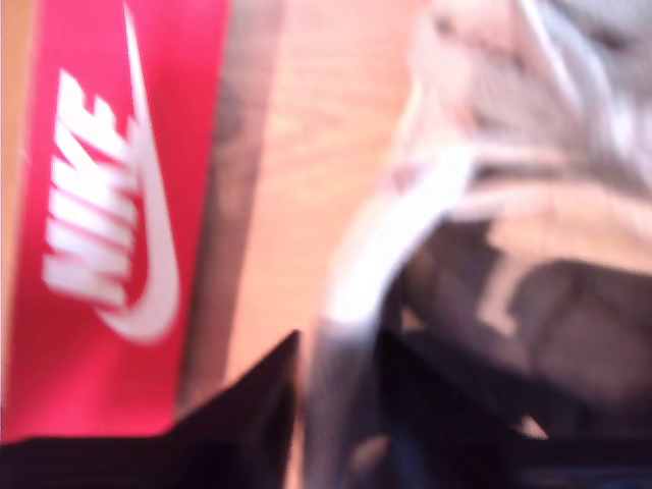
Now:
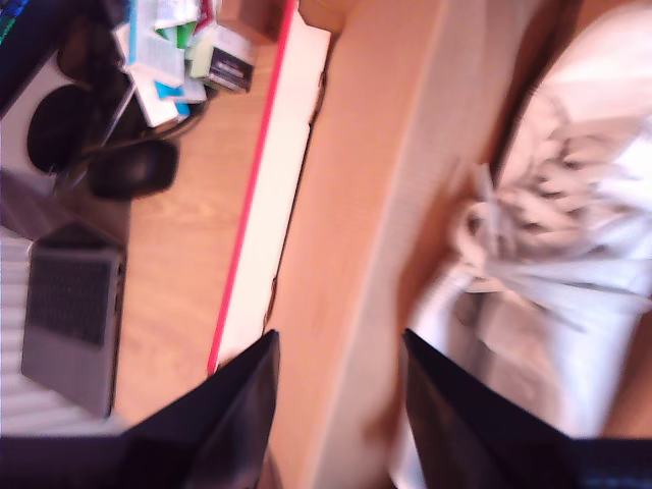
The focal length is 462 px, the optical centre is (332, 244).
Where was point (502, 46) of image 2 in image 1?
out of view
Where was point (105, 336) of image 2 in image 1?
out of view
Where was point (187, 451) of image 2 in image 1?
on the gripper
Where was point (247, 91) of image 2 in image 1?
out of view
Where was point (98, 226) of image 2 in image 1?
out of view
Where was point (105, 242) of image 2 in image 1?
out of view
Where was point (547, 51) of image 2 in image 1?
out of view
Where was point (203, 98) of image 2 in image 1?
out of view
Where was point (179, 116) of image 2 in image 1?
out of view
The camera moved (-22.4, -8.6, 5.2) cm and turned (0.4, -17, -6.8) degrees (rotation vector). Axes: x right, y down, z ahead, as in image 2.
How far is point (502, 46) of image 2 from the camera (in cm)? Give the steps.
In image 1: out of view, so can't triangulate
Estimated depth ≈ 23.3 cm
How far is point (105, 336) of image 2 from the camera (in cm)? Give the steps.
In image 1: out of view, so can't triangulate
Estimated depth ≈ 58.5 cm
